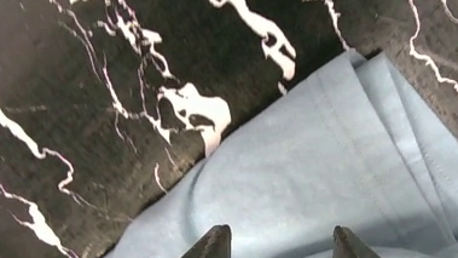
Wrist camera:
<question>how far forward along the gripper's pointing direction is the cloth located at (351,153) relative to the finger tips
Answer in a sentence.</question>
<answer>Counting only the direction the gripper points, the cloth located at (351,153) is ahead of the jaw tips by 8.6 cm.</answer>
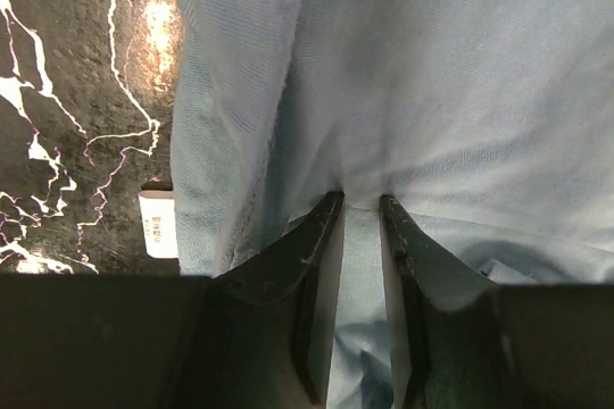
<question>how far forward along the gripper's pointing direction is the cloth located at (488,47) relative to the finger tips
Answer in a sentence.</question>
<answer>Counting only the direction the gripper points, the cloth located at (488,47) is ahead of the jaw tips by 1.4 cm.</answer>
